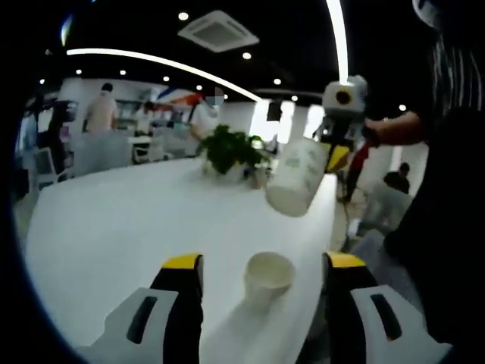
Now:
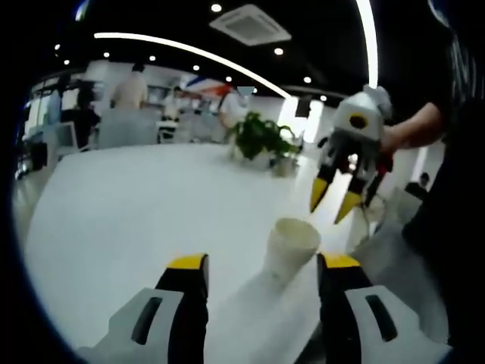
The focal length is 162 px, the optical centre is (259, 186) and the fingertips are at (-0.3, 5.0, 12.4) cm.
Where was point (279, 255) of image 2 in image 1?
[253, 292]
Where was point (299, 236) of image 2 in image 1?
[273, 274]
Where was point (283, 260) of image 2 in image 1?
[260, 295]
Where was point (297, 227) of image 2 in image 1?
[271, 263]
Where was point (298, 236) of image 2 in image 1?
[271, 274]
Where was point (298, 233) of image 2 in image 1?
[272, 271]
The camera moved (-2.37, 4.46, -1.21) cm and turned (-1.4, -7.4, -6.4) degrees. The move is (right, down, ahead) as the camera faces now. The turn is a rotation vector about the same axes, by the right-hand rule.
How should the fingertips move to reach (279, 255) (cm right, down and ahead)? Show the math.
Same point in image 1: (253, 292)
Lens distortion: too large to triangulate
Depth ≈ 20.2 cm
Right of the camera ≈ 2.6 cm
Down from the camera ≈ 9.1 cm
Offset = (right, down, depth) - fingertips = (2.6, 9.1, 20.2) - (-0.3, 5.0, 12.4) = (2.9, 4.1, 7.8) cm
Between the fingers? no
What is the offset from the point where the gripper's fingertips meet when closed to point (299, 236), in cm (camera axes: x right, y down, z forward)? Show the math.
Same point in image 1: (273, 274)
Lens distortion: too large to triangulate
Depth ≈ 23.5 cm
Right of the camera ≈ 6.1 cm
Down from the camera ≈ 7.7 cm
Offset = (right, down, depth) - fingertips = (6.1, 7.7, 23.5) - (-0.3, 5.0, 12.4) = (6.4, 2.7, 11.1) cm
Between the fingers? no
